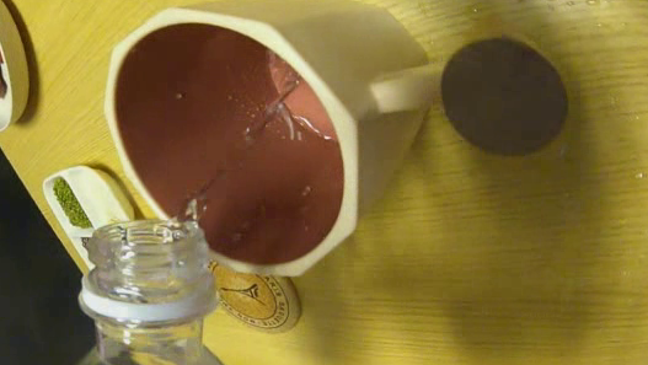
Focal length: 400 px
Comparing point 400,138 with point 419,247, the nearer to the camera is point 400,138.
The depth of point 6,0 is 25.8 centimetres.
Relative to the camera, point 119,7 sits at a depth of 22.4 centimetres.
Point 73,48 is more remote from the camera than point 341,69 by 17.7 centimetres.
